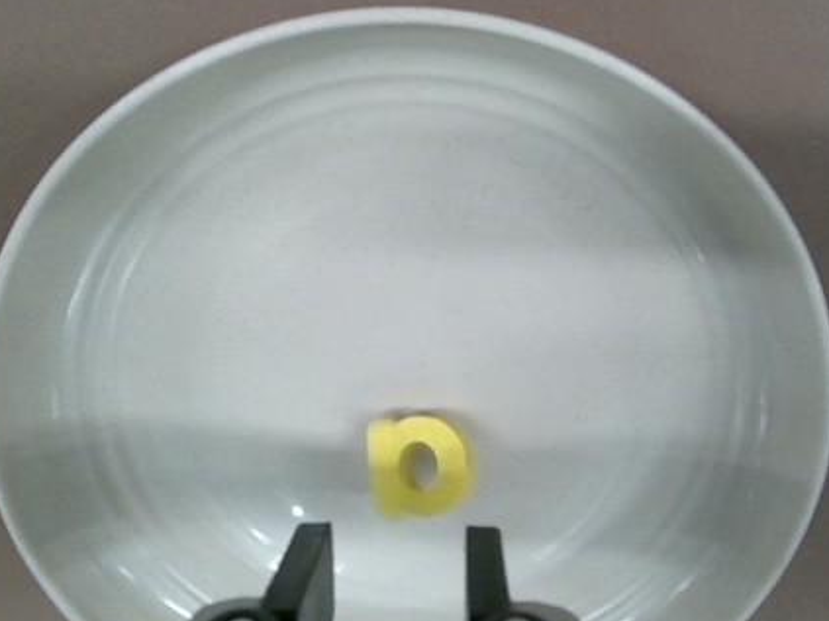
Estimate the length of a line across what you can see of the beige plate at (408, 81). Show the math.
True size ~ 19.1 cm
Edge pixels: (10, 532), (788, 218)
Size in pixels = sqrt((788 - 10)**2 + (532 - 218)**2) = 839 px
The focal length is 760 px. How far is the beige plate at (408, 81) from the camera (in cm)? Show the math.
Depth = focal length * true size / size in pixels = 760 * 19.1 / 839 = 17.3 cm
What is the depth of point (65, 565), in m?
0.19
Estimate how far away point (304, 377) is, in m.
0.19
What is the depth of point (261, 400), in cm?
19.4
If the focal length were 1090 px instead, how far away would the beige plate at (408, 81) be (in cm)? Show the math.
Depth = focal length * true size / size in pixels = 1090 * 19.1 / 839 = 24.8 cm
